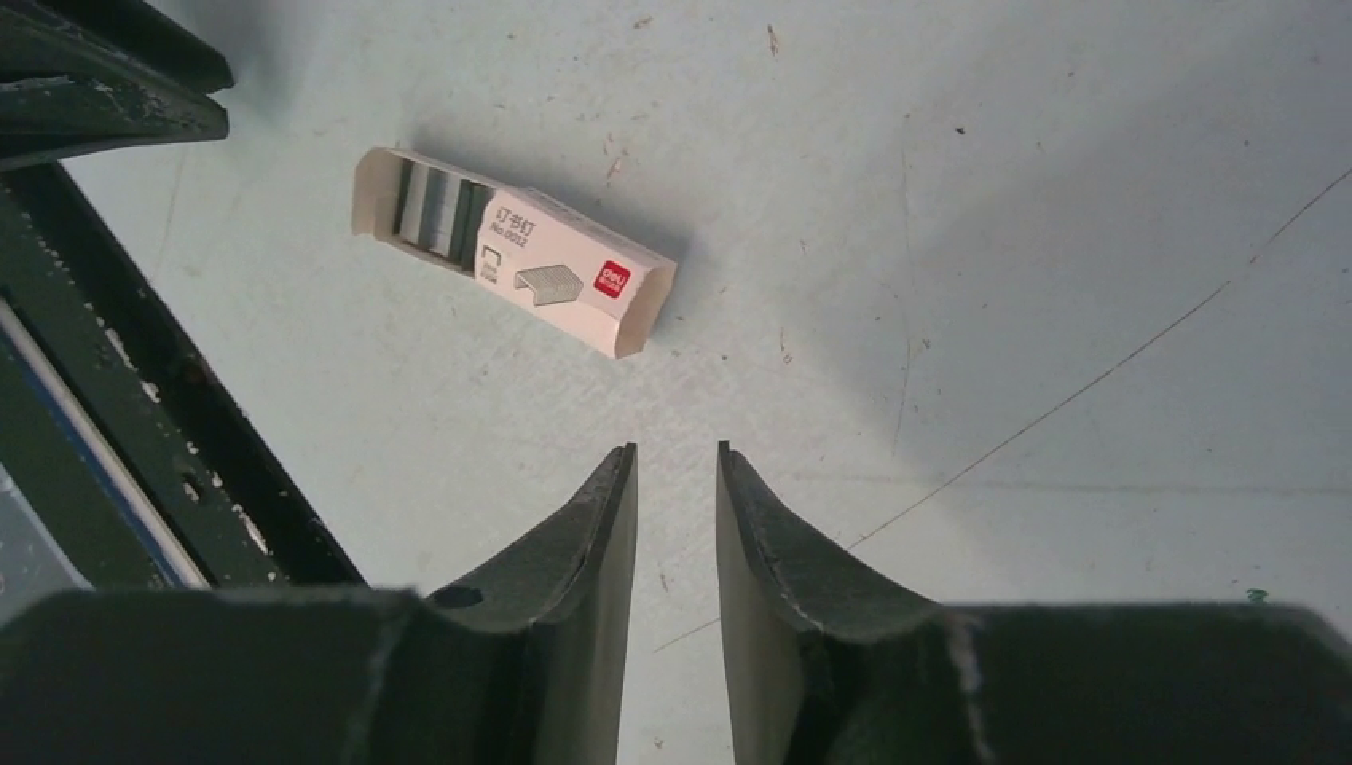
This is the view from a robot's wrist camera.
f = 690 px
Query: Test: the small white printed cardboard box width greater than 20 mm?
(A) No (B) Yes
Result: B
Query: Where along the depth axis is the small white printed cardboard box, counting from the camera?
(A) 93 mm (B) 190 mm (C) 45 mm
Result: B
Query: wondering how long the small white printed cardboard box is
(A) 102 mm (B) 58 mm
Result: A
